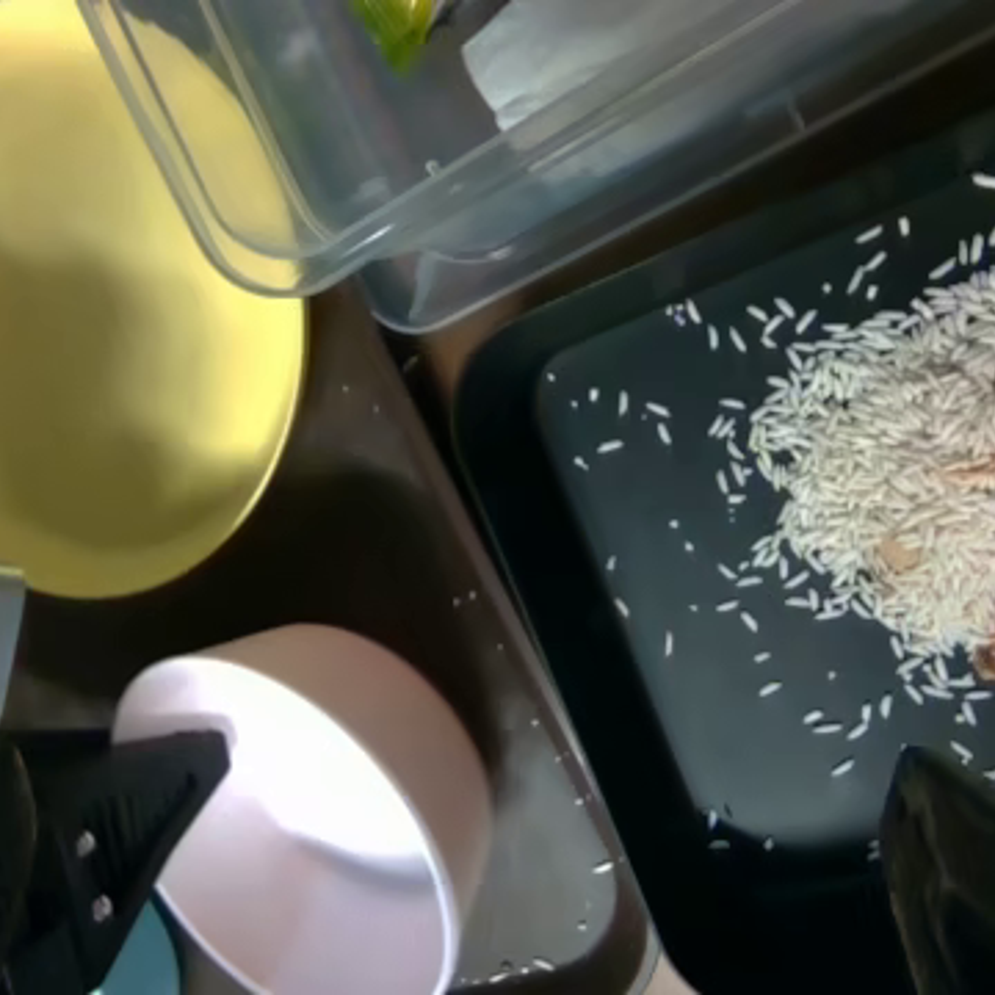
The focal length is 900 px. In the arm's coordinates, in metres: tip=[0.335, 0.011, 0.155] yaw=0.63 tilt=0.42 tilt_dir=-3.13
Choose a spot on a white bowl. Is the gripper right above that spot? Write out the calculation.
White bowl: at (321, 874)
Spot straight below the gripper: (653, 518)
Error right in the picture ≈ -0.098 m
Error up in the picture ≈ -0.124 m
Picture right, in the arm's axes = (cos(yaw), sin(yaw)) = (cos(0.63), sin(0.63)) = (0.808, 0.589)
Picture up, in the arm's axes = (-sin(yaw), cos(yaw)) = (-0.589, 0.808)
Move = error right * picture right + error up * picture up = -0.098 * (0.808, 0.589) + (-0.124) * (-0.589, 0.808) = (-0.006, -0.158) m
New position = tip + move = (0.335, 0.011) + (-0.006, -0.158) = (0.329, -0.147) m
Length of the move = sqrt((-0.006)^2 + (-0.158)^2) = 0.158 m
Lined up (within 0.02 m)? 0.158 >= 0.02, so no
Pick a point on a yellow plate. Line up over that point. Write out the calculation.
Yellow plate: at (76, 374)
Spot straight below the gripper: (653, 518)
Error right in the picture ≈ -0.194 m
Error up in the picture ≈ 0.034 m
Picture right, in the arm's axes = (cos(yaw), sin(yaw)) = (cos(0.63), sin(0.63)) = (0.808, 0.589)
Picture up, in the arm's axes = (-sin(yaw), cos(yaw)) = (-0.589, 0.808)
Move = error right * picture right + error up * picture up = -0.194 * (0.808, 0.589) + 0.034 * (-0.589, 0.808) = (-0.177, -0.087) m
New position = tip + move = (0.335, 0.011) + (-0.177, -0.087) = (0.158, -0.076) m
Length of the move = sqrt((-0.177)^2 + (-0.087)^2) = 0.197 m
Lined up already (within 0.02 m)? 0.197 >= 0.02, so no
